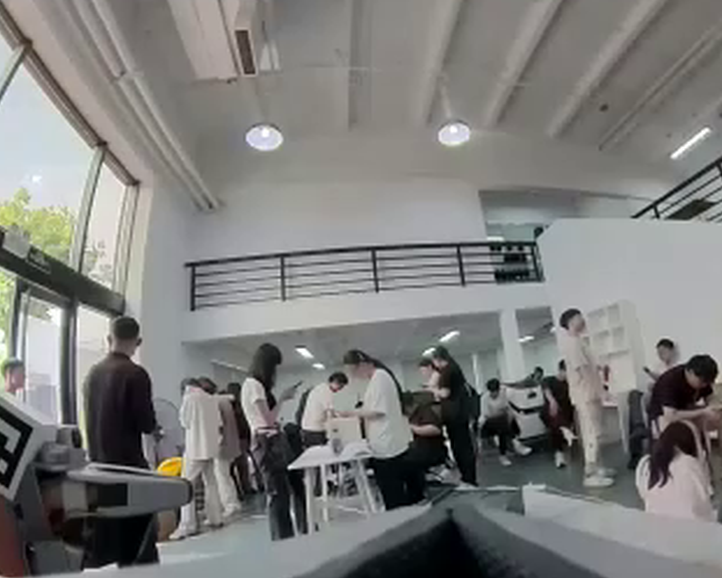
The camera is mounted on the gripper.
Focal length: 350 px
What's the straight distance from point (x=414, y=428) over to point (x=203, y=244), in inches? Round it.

About 191 inches

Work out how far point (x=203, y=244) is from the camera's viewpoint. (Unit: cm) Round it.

About 612 centimeters

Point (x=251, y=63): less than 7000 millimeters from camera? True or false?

True

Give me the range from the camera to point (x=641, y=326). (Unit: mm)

About 3440 millimeters

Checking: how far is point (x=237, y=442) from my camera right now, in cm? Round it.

About 409 centimeters

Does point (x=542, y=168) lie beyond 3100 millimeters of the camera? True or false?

True

